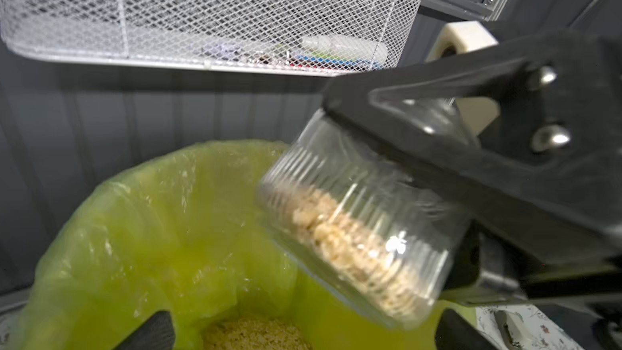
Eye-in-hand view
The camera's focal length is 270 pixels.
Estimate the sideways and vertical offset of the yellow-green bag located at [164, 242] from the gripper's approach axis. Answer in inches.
4.8 inches left and 2.8 inches down
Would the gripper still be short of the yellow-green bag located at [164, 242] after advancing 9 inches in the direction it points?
no
